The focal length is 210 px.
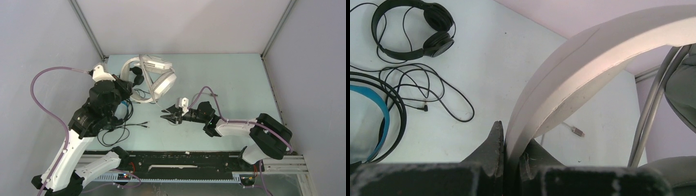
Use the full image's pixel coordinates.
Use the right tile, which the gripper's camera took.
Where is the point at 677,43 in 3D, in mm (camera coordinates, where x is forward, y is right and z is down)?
(76, 56, -20)

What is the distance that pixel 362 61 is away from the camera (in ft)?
1.37

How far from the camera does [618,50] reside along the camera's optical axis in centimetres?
7.6

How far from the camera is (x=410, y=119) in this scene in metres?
0.43

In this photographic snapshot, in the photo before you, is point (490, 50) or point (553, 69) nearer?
point (553, 69)

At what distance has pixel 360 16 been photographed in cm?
44.6

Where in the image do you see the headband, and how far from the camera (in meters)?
(580,68), 0.079 meters

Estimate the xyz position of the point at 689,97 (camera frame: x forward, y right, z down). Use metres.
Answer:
(0.118, 0.093, 0.000)

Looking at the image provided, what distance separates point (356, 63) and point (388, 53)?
6.5cm

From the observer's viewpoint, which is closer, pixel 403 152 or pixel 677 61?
pixel 677 61

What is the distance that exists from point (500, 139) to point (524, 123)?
0.03 m

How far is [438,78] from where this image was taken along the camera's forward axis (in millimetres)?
492

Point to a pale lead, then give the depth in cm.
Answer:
[577, 130], 67.5 cm

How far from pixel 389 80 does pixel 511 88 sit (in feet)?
0.99

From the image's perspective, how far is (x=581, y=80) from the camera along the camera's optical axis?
80 millimetres

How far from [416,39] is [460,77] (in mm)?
137

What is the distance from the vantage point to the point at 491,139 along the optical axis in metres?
0.11

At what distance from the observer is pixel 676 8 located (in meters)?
0.08

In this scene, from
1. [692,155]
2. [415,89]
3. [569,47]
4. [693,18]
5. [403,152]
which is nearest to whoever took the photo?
[693,18]
